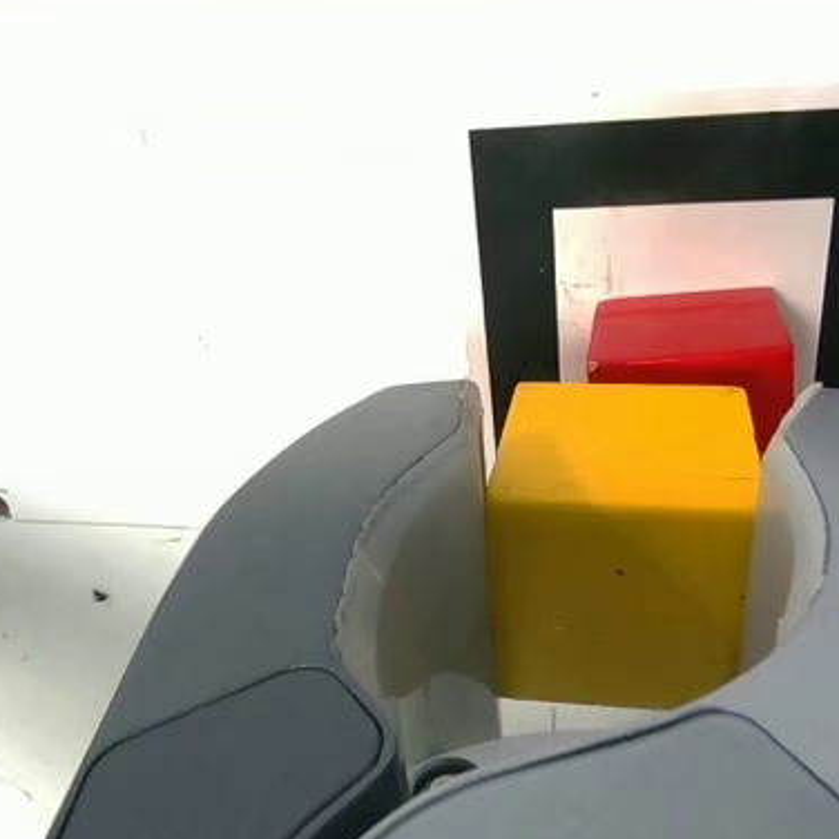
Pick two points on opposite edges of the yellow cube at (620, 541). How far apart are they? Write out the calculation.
Real span ≈ 5.1 cm
Opposite edges: (616, 703), (625, 387)
Apparent span = √((625 - 616)² + (703 - 387)²) = 316 px
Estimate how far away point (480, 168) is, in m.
0.198
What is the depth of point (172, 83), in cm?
20.0
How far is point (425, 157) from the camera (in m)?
0.199
